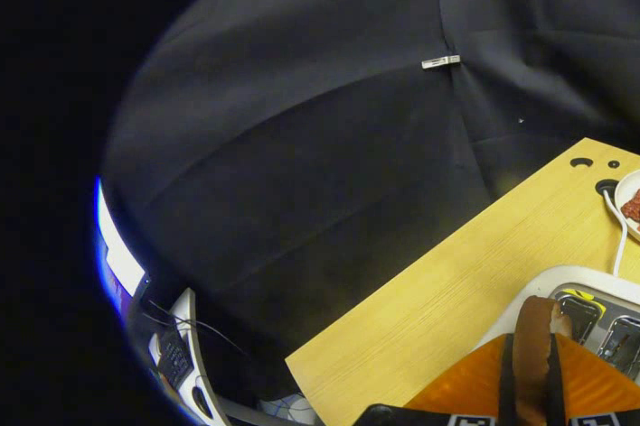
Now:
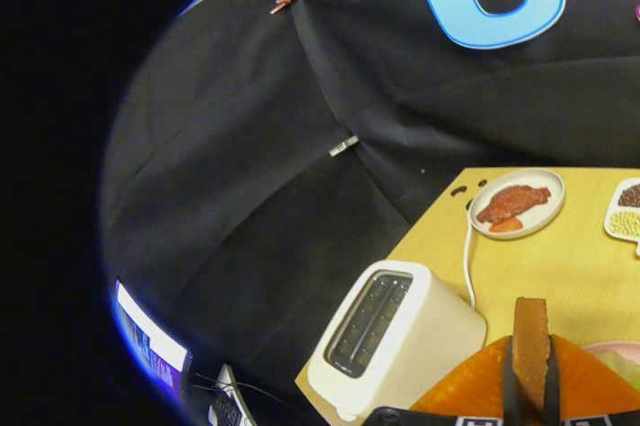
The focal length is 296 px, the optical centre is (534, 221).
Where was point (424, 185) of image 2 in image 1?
[516, 136]
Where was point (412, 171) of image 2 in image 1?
[507, 116]
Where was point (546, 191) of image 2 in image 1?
out of view
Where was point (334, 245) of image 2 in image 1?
[383, 178]
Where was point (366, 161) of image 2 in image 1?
[459, 86]
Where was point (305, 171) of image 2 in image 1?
[381, 75]
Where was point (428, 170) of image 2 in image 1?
[528, 121]
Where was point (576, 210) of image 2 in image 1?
out of view
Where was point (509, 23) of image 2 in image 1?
out of view
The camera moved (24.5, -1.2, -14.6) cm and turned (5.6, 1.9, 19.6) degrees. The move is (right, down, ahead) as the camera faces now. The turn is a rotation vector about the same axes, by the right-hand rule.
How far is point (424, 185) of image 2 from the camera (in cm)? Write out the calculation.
Same point in image 1: (516, 136)
Lens distortion: too large to triangulate
Depth by eye ≈ 103.9 cm
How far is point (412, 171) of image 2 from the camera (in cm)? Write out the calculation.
Same point in image 1: (507, 116)
Lens distortion: too large to triangulate
Depth by eye ≈ 100.6 cm
